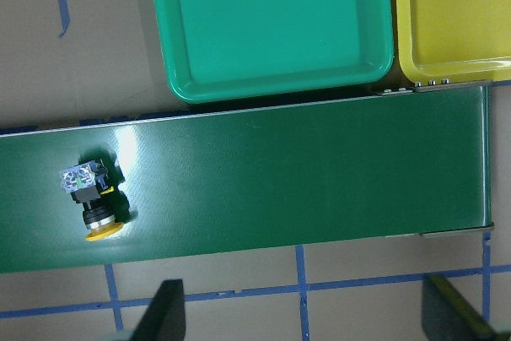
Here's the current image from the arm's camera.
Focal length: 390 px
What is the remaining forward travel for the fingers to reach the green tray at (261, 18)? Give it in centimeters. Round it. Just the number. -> 31
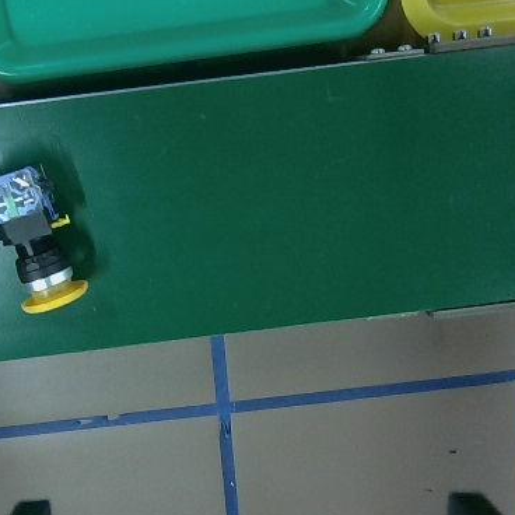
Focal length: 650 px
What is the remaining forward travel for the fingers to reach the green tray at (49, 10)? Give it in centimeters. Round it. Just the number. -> 26
